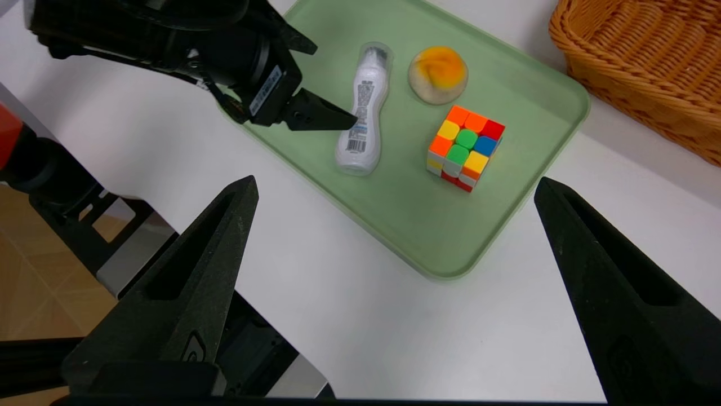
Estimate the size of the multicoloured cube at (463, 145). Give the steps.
True size ≈ 7.2 cm
Edges: (445, 179), (480, 115)
Size in the image = √((480 − 445)² + (179 − 115)²) = 73 px
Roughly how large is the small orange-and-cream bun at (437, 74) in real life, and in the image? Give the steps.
True size ≈ 6.0 cm
Edges: (417, 95), (458, 54)
Size in the image = √((458 − 417)² + (95 − 54)²) = 58 px
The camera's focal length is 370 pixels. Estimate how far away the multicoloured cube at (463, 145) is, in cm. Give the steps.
Depth = focal length × true size ÷ size in the image = 370 × 7.2 ÷ 73 = 36.5 cm
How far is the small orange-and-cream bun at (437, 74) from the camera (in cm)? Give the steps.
Depth = focal length × true size ÷ size in the image = 370 × 6.0 ÷ 58 = 38.3 cm
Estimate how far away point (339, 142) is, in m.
0.393
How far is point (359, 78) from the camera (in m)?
0.407
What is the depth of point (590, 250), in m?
0.088
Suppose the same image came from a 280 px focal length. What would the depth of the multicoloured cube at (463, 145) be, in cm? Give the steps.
Depth = focal length × true size ÷ size in the image = 280 × 7.2 ÷ 73 = 27.6 cm
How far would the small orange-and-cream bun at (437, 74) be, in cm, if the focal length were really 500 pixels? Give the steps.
Depth = focal length × true size ÷ size in the image = 500 × 6.0 ÷ 58 = 51.7 cm
